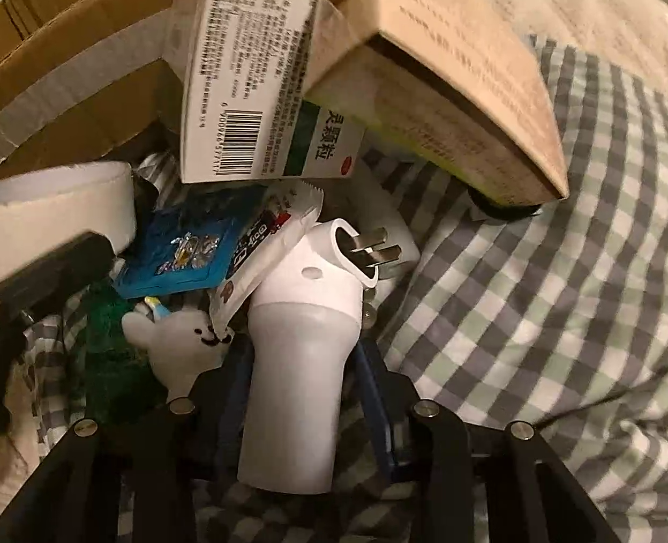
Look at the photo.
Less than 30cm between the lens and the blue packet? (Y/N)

Y

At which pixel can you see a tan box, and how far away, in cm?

444,77, 6.0cm

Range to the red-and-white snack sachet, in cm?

11.9

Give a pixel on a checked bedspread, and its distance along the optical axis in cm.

573,275, 10.1cm

